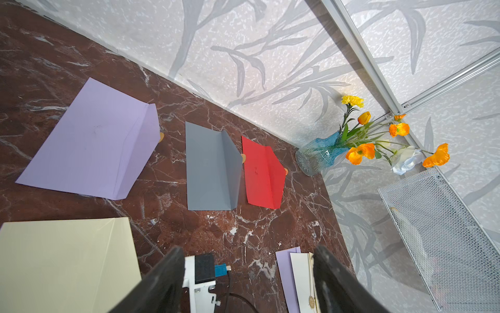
How long is it, the purple envelope located at column 89, row 151? Roughly is fine. Don't use digits.
two hundred thirteen millimetres
So how far is the cream envelope located at column 62, row 260 from the purple envelope located at column 89, row 151? Roughly is fine. Don't use digits.
one hundred fifty-three millimetres
Is the cream envelope located at column 62, row 260 nearer to the camera than the purple envelope located at column 89, row 151, or the other way round?
the cream envelope
